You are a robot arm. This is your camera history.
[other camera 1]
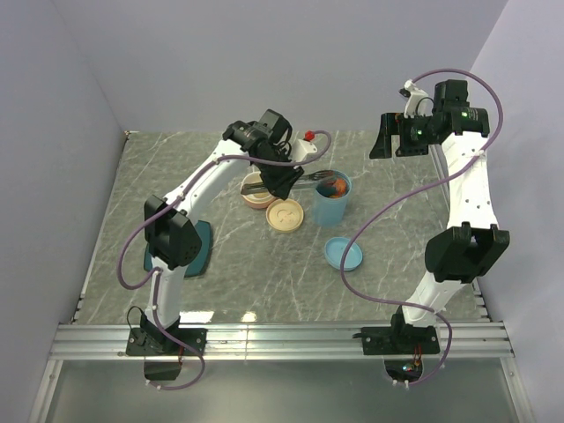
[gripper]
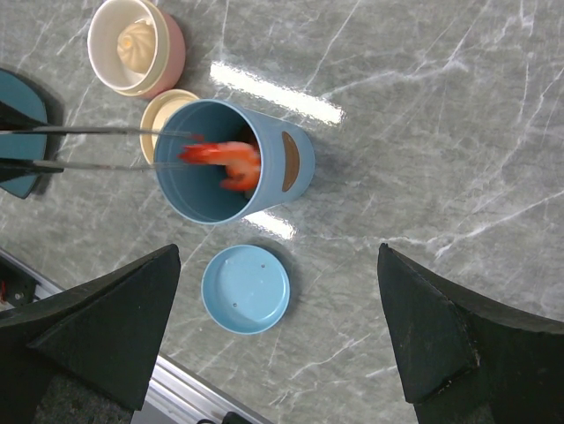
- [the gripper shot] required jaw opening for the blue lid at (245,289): 11 centimetres
